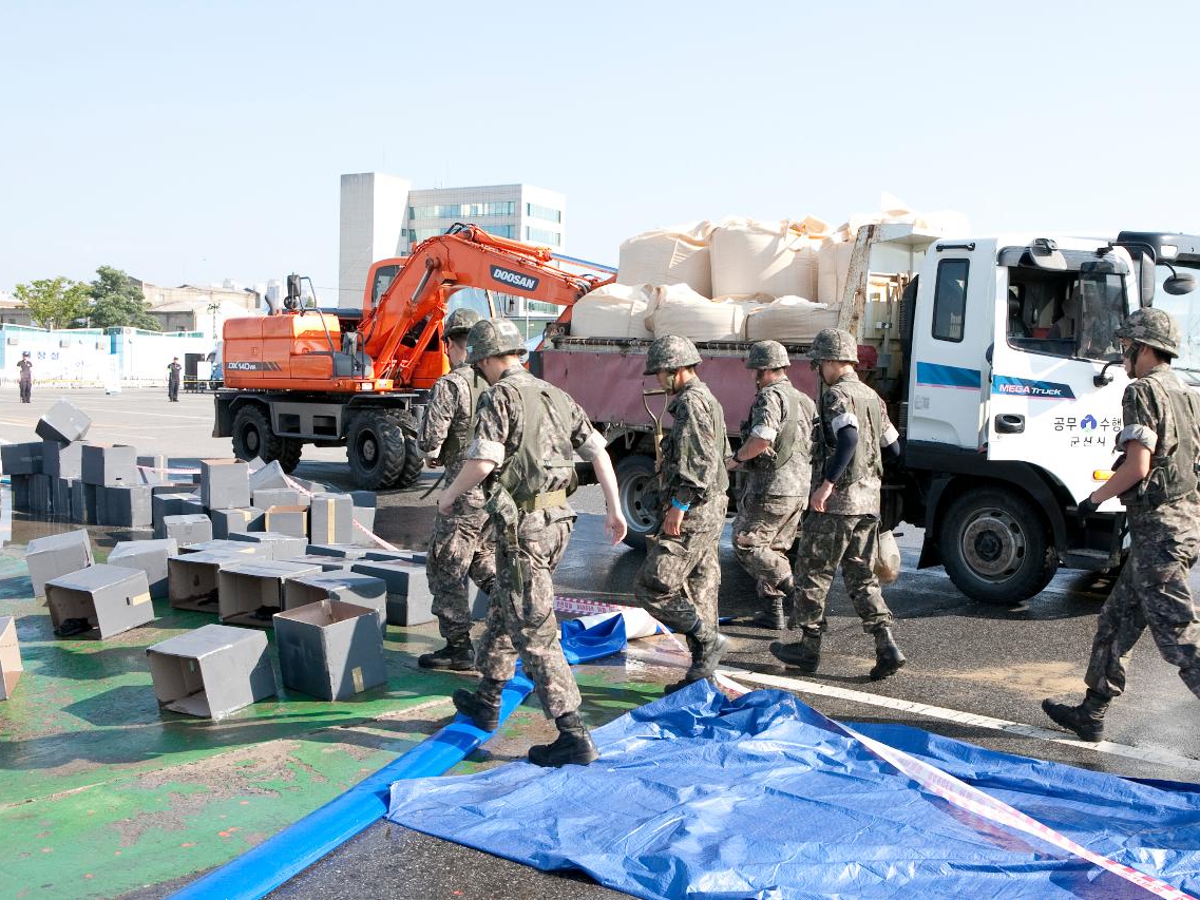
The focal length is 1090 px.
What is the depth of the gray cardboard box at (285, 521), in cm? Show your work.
Opposite edges: (264, 521), (307, 521)
Physical span ≈ 34.5 cm
Apparent span = 307 - 264 = 43 px
Distance = focal length * physical span / apparent span = 1090 * 34.5 / 43 = 874.5 cm
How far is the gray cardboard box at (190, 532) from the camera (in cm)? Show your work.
Opposite edges: (161, 531), (213, 529)
Physical span ≈ 38.3 cm
Apparent span = sqrt((213 - 161)^2 + (531 - 529)^2) = 52 px
Distance = focal length * physical span / apparent span = 1090 * 38.3 / 52 = 802.8 cm
